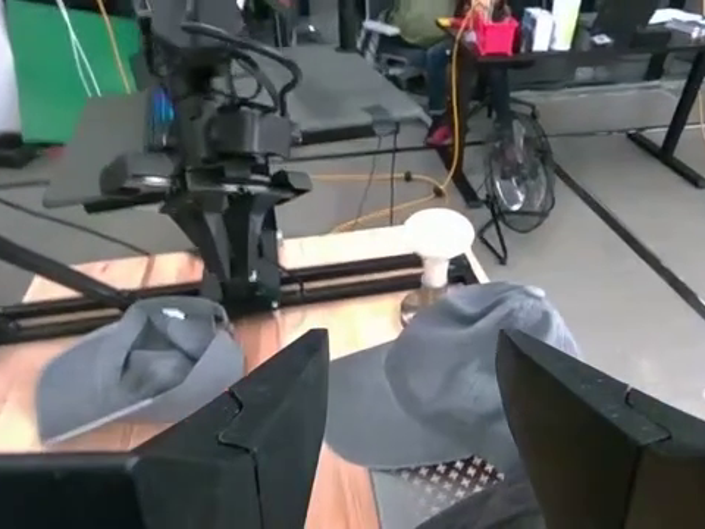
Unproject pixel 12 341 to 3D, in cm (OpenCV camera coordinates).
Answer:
(-50.9, 11.6, 73.0)

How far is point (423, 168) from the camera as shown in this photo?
9.764ft

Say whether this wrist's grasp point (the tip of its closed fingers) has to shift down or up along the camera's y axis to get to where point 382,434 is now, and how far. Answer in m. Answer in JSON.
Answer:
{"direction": "down", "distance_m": 0.126}

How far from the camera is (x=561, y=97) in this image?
384.3 centimetres

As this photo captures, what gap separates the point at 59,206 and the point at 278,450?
1039 millimetres

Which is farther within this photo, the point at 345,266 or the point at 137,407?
the point at 345,266

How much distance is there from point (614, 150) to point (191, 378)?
3299 millimetres

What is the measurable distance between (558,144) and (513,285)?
10.332ft

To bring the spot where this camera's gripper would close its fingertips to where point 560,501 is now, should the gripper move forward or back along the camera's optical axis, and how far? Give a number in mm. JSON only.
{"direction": "back", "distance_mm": 32}

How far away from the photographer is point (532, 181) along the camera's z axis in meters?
2.216

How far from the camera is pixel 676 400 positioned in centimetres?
157.4

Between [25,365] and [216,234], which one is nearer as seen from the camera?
[216,234]

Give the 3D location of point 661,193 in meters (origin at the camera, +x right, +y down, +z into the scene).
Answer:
(1.779, -0.410, 2.632)

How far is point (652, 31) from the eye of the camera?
2251 millimetres

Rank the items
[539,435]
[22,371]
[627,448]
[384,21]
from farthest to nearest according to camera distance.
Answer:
[384,21]
[22,371]
[539,435]
[627,448]

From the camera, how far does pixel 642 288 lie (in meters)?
2.017

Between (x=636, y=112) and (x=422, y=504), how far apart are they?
4.049 m

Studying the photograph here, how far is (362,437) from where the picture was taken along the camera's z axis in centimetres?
40.7

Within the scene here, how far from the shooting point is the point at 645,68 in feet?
12.860

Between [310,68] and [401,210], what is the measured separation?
1.362 m

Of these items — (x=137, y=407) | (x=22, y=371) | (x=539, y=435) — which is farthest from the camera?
(x=22, y=371)

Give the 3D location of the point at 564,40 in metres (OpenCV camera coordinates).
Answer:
(0.985, -1.039, 2.145)

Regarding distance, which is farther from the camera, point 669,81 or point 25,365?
point 669,81

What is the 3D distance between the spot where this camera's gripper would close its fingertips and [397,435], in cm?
31.8

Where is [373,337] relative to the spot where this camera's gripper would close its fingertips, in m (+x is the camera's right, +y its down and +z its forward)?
(0.017, 0.090, 0.603)

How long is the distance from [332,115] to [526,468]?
1012 mm

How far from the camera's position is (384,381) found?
1.408 feet
